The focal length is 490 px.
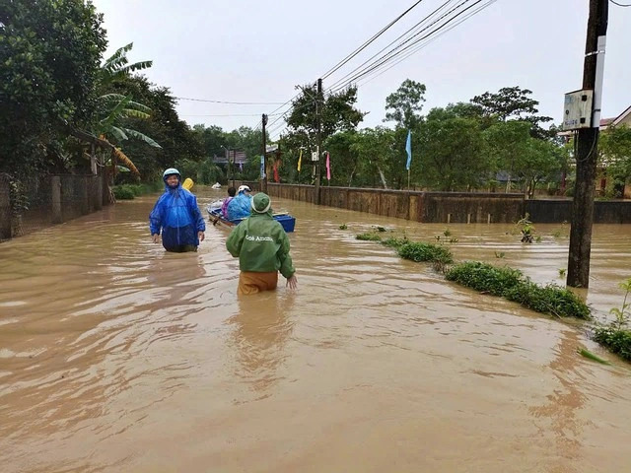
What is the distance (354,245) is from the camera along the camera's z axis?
491 inches

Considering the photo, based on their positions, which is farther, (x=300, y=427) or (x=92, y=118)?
(x=92, y=118)

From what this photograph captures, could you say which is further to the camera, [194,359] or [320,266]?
[320,266]

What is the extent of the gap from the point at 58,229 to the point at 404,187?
81.6ft

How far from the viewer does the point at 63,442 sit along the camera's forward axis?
9.61ft

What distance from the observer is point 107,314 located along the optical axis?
571 cm

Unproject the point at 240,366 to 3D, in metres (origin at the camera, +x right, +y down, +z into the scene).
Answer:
(-0.64, 1.10, 4.19)

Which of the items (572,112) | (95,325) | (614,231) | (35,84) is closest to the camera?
(95,325)

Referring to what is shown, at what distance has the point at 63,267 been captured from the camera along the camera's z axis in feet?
27.8

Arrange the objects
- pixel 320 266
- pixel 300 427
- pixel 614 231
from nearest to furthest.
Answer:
pixel 300 427
pixel 320 266
pixel 614 231

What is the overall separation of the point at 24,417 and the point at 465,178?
25.3 m

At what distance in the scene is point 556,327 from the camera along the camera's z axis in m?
5.75

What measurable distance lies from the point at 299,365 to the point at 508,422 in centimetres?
171

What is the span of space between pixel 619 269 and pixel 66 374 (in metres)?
10.1

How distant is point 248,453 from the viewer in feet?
9.39

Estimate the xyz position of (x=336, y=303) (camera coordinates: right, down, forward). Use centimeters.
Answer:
(28, 87, 648)

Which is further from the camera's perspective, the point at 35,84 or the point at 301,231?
the point at 301,231

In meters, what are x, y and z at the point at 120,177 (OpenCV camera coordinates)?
(-15.91, -4.79, 40.38)

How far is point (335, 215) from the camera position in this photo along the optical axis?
23.3m

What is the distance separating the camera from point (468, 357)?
4.59 metres

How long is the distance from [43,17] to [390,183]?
25.9 m

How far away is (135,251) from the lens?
10562mm

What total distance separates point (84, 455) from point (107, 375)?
47.8 inches
